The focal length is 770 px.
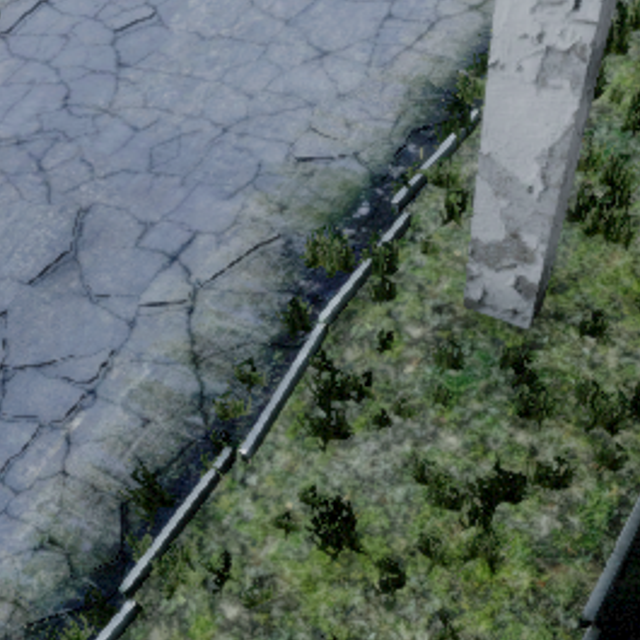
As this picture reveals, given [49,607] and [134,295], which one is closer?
[49,607]

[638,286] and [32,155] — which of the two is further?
[32,155]

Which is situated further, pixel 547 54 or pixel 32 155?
pixel 32 155

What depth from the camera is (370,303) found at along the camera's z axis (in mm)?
7451

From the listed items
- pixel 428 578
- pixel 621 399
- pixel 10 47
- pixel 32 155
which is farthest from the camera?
pixel 10 47

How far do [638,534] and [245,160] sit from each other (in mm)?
5528

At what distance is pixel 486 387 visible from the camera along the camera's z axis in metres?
6.73

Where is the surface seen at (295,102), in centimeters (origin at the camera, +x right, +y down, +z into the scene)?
(-36, -239, 948)

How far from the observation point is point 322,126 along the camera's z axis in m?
9.04

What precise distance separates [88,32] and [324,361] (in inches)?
263

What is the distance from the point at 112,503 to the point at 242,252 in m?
2.97

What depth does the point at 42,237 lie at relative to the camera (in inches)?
330

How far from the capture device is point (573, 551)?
574 cm

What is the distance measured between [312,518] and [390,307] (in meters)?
2.22

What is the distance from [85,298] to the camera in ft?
25.8

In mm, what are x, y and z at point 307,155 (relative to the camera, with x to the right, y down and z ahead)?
(-198, -1677, 8803)

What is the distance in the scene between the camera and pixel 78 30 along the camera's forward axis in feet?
36.4

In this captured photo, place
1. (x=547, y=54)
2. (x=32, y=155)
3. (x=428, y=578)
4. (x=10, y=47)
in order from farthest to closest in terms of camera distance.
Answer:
1. (x=10, y=47)
2. (x=32, y=155)
3. (x=428, y=578)
4. (x=547, y=54)

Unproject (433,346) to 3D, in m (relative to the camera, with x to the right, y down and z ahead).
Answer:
(0.95, 0.29, 7.06)

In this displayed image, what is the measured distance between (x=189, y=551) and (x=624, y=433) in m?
3.51

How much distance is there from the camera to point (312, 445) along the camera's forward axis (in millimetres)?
6501

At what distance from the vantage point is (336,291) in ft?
24.9

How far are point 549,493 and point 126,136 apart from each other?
20.8ft
